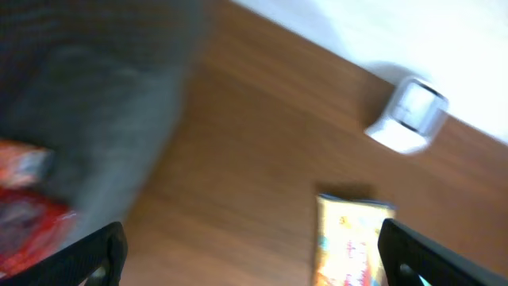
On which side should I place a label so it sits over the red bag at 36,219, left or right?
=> left
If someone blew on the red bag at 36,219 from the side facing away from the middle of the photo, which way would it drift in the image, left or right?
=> right
